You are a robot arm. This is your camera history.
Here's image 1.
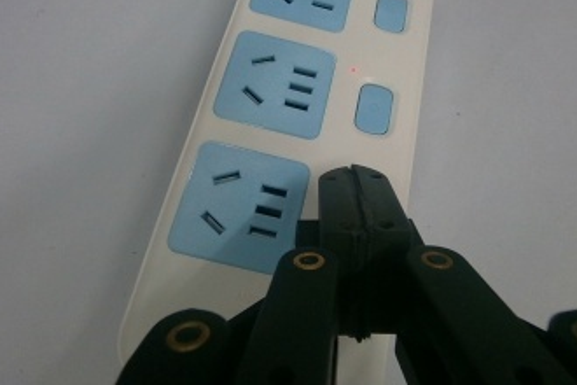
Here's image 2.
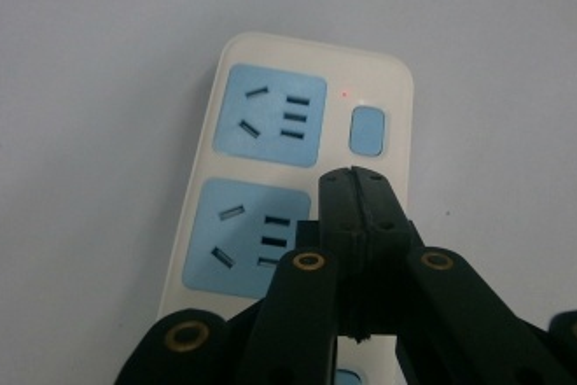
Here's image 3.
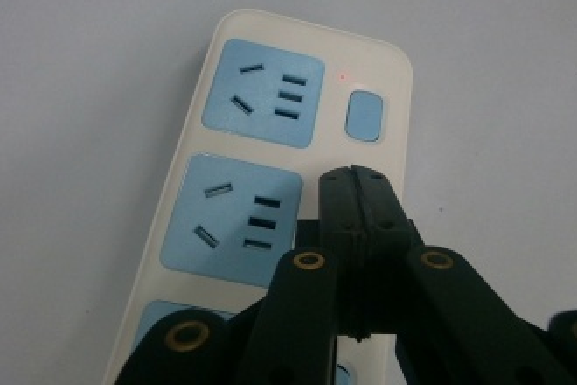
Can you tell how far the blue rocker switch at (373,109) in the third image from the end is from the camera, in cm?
13
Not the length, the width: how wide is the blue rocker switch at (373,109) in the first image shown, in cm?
1
